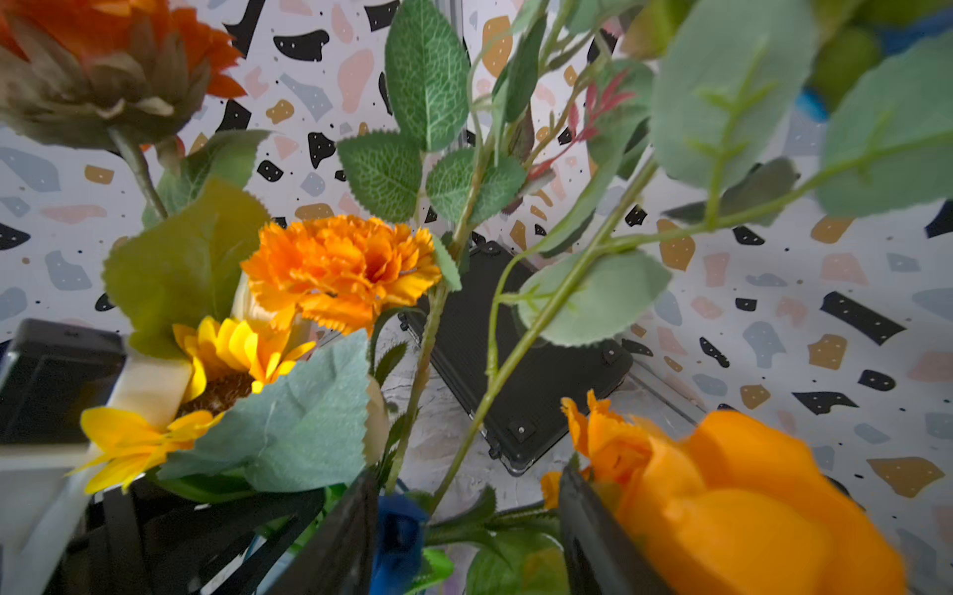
To center the orange bloom located at x=342, y=267 on the gripper's axis, what sideways and vertical motion is required? Reply in plain English.
Jog 0.05 meters to the left and 0.04 meters up.
How far is the green stem located at x=130, y=151 from the end effector fingertips? Reply in plain English.
Close to 0.18 meters.
Along the gripper's forward direction, how far do the fingertips have left to the orange bloom located at x=342, y=267? Reply in plain English.
Roughly 0.05 meters ahead of the tips.
